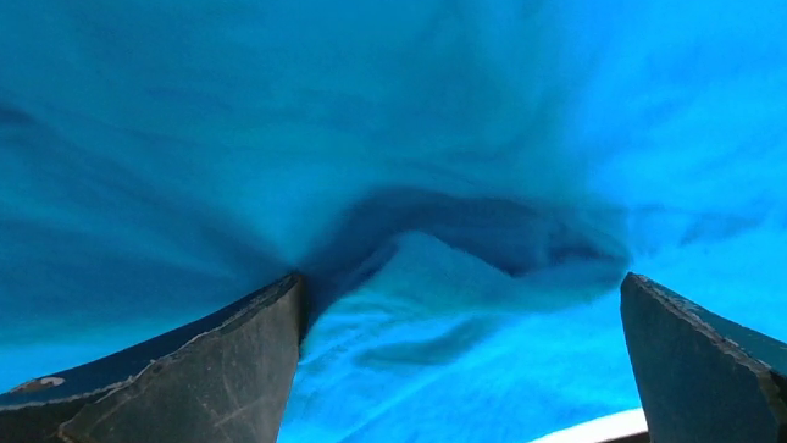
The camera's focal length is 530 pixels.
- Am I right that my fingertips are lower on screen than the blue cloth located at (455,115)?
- Yes.
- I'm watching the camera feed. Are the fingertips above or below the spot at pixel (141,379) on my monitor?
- Above.
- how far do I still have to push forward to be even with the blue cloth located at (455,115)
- Approximately 2.8cm.
